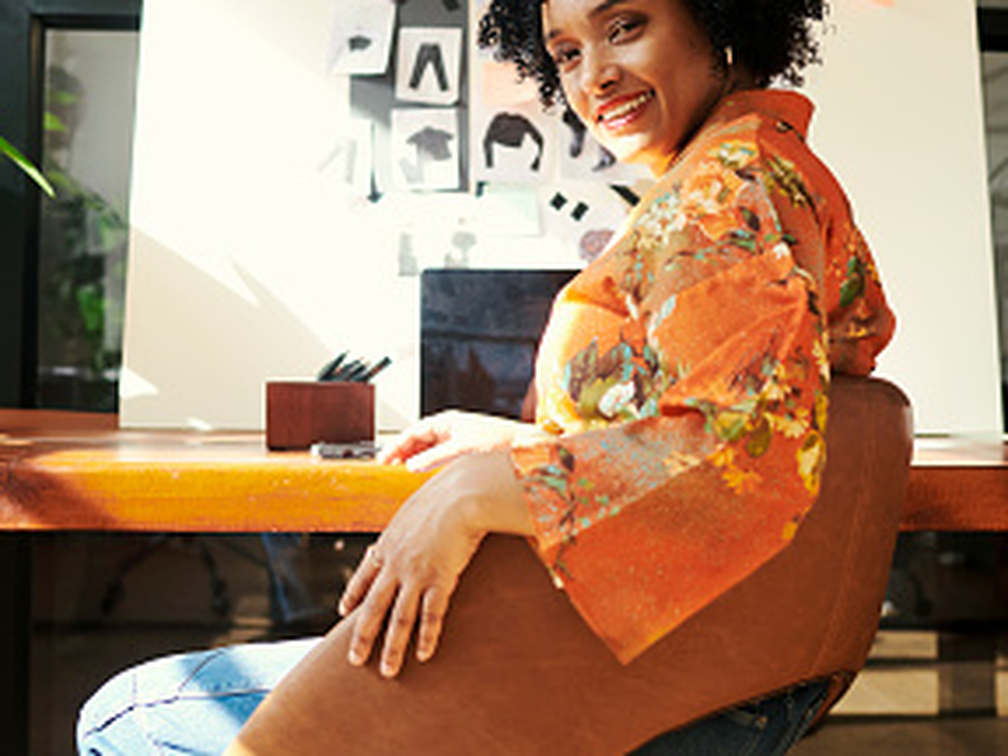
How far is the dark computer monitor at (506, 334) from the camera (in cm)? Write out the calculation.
Endpoints: (420, 276), (575, 276)
Actual size ~ 21.8 cm
Apparent size = 575 - 420 = 155 px
Focal length ~ 1270 px
Distance from the camera = focal length * actual size / apparent size = 1270 * 21.8 / 155 = 178.6 cm
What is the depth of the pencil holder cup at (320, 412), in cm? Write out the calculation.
Endpoints: (265, 416), (375, 416)
Actual size ~ 13.9 cm
Apparent size = 375 - 265 = 110 px
Distance from the camera = focal length * actual size / apparent size = 1270 * 13.9 / 110 = 160.5 cm
